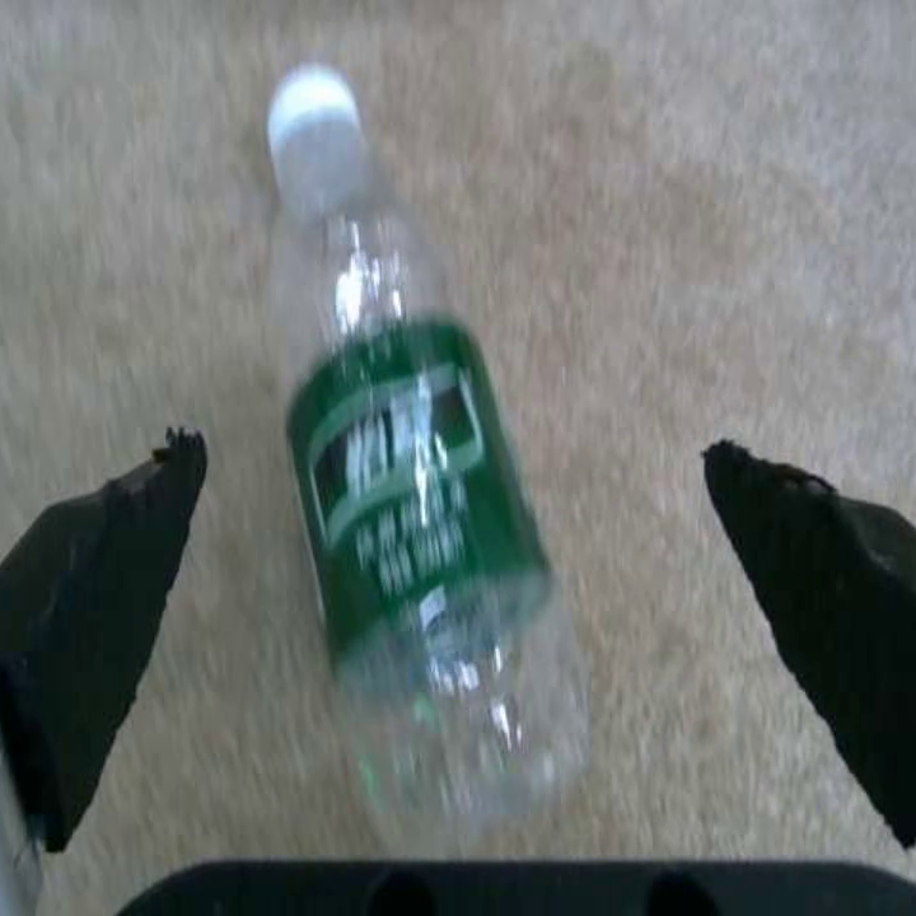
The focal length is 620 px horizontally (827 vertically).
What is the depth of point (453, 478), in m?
0.136
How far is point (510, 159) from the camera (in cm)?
27.1
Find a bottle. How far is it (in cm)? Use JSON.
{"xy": [457, 659], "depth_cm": 13.1}
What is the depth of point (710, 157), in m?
0.320
